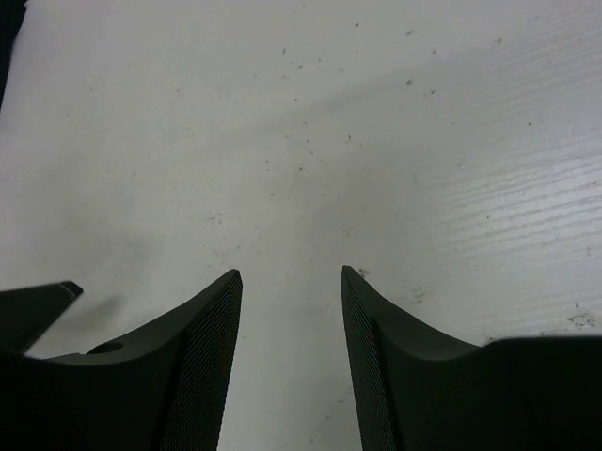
Along the camera's viewing axis, the surface at 360,118 is 21.2 cm out.
Given the surface at 340,30 and the surface at 215,103, the farther one from the lens is the surface at 215,103.
Looking at the surface at 150,132 and the surface at 514,124, the one further back is the surface at 150,132.
The distance between the camera and the surface at 530,229 comes out to 16.2 cm.
Relative to the camera, the surface at 226,196 sits at a depth of 25.5 cm.
